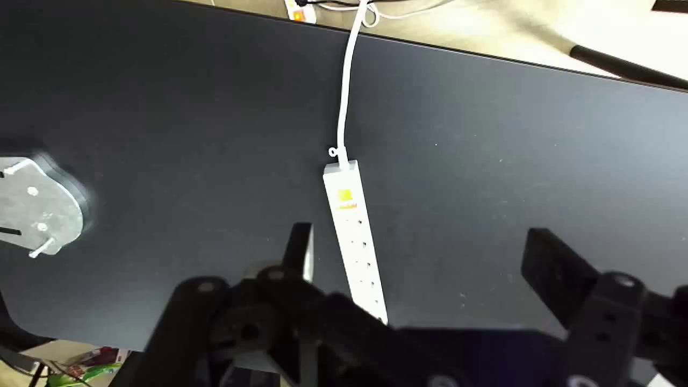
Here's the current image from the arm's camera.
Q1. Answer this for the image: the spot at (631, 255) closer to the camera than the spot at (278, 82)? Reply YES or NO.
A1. NO.

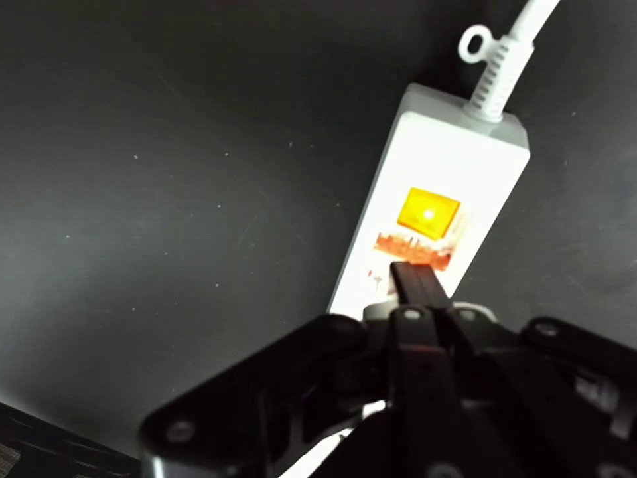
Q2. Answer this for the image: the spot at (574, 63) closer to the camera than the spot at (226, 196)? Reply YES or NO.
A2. YES.

